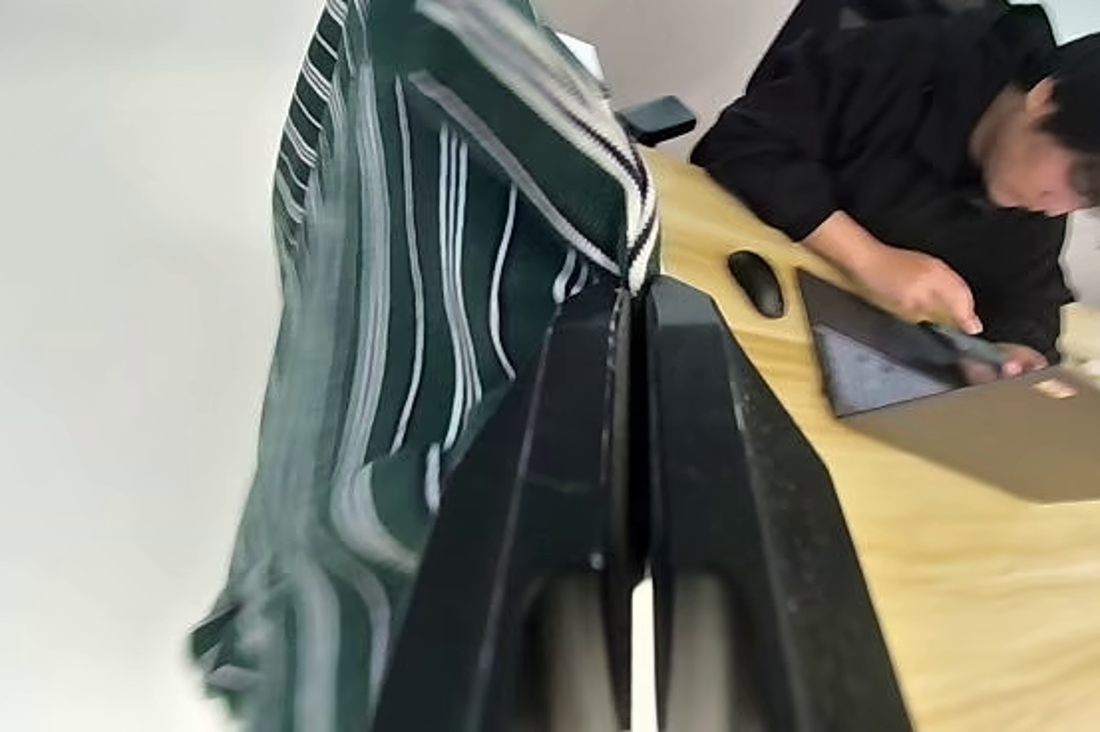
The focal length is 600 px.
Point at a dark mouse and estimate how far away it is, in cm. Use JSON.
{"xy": [754, 285], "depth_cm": 72.7}
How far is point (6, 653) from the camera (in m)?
0.253
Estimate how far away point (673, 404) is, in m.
0.066
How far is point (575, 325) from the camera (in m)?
0.077
